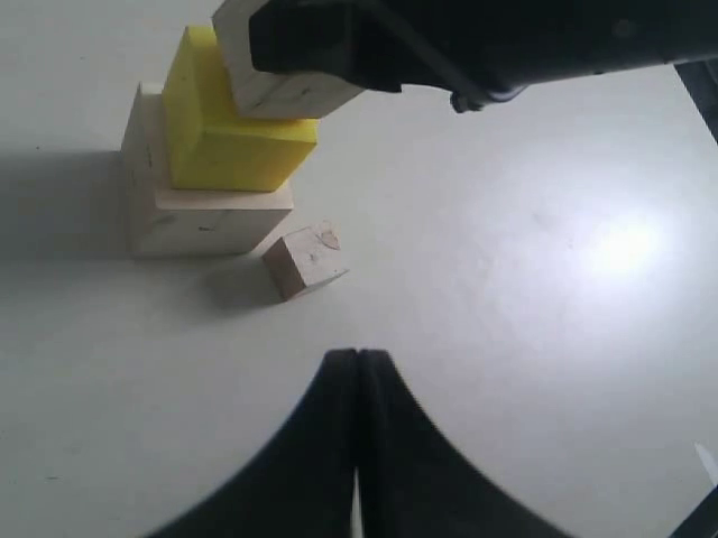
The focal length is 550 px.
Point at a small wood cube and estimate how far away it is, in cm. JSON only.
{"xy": [303, 262], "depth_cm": 37.3}
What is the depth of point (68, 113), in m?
0.372
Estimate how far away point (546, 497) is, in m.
0.448
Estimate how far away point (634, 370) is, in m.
0.553
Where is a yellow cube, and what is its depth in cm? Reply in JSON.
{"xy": [220, 150], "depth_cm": 27.4}
